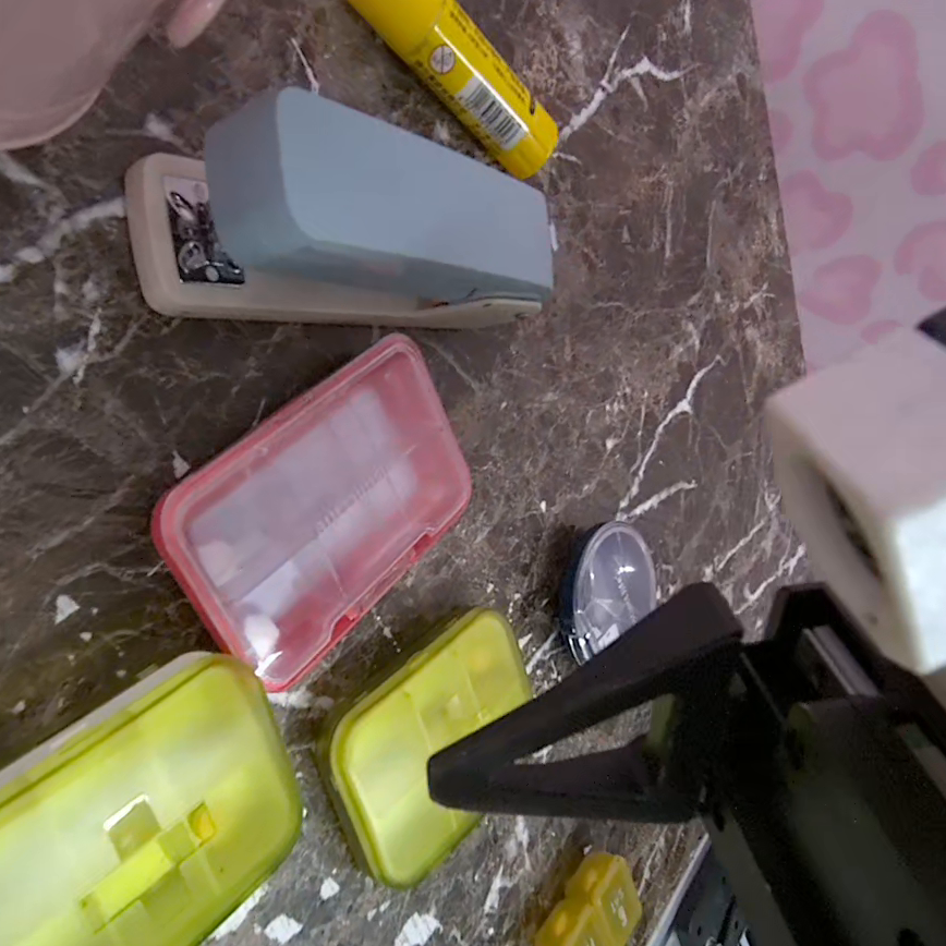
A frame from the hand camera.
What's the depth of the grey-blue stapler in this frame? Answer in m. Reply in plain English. About 0.19 meters.
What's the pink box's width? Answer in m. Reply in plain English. Around 0.07 meters across.
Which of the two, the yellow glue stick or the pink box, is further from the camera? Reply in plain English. Farther: the yellow glue stick
